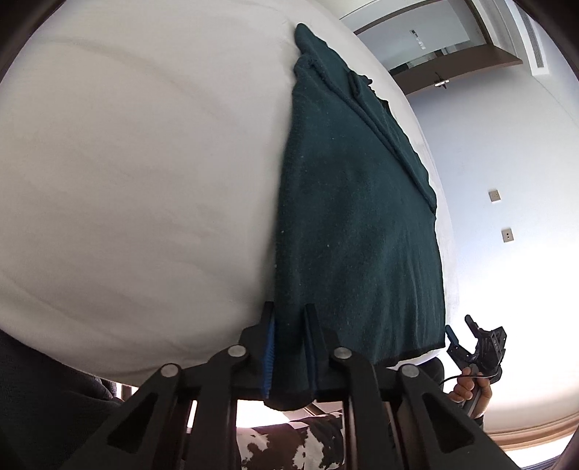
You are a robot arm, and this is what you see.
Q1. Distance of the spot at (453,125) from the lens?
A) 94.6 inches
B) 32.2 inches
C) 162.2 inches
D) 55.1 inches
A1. D) 55.1 inches

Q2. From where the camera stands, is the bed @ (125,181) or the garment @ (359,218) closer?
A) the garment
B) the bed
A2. B) the bed

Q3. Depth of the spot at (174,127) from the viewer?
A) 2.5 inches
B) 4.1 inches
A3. B) 4.1 inches

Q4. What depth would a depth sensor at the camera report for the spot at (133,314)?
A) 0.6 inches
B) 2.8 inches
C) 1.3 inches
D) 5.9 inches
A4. B) 2.8 inches

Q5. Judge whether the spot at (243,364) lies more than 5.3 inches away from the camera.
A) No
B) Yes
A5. A) No

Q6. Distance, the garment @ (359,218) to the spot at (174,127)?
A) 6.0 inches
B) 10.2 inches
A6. A) 6.0 inches

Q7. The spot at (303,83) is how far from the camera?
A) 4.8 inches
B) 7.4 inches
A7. B) 7.4 inches

